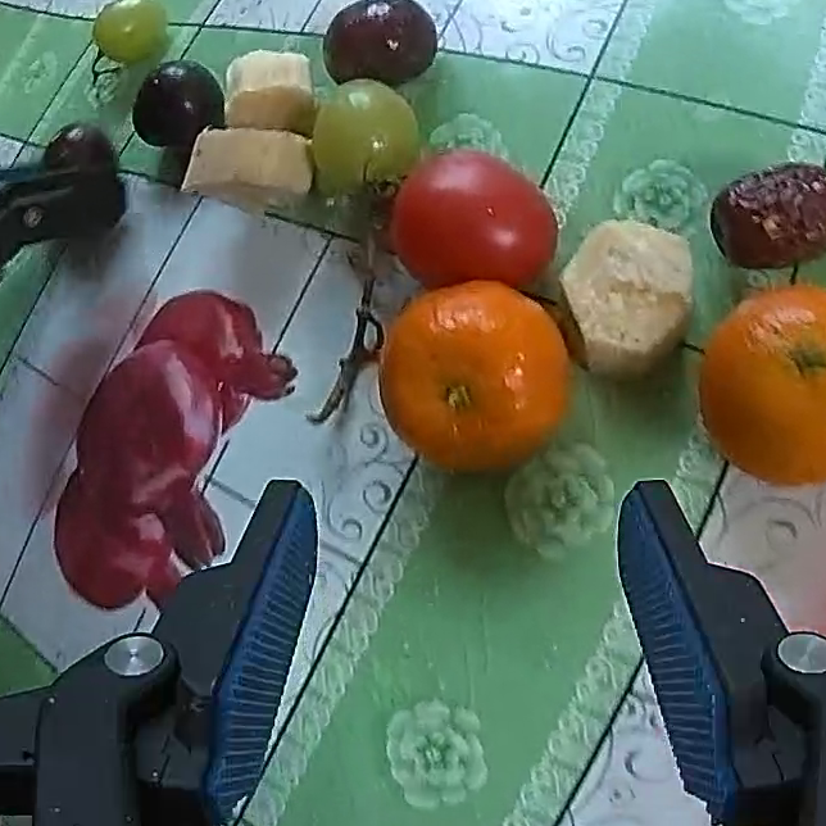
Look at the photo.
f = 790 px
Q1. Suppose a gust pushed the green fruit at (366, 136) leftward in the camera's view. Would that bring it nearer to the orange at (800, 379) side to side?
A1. no

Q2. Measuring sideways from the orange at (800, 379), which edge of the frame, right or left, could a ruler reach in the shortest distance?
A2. right

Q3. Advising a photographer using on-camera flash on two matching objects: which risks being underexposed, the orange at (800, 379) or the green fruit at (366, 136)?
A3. the green fruit

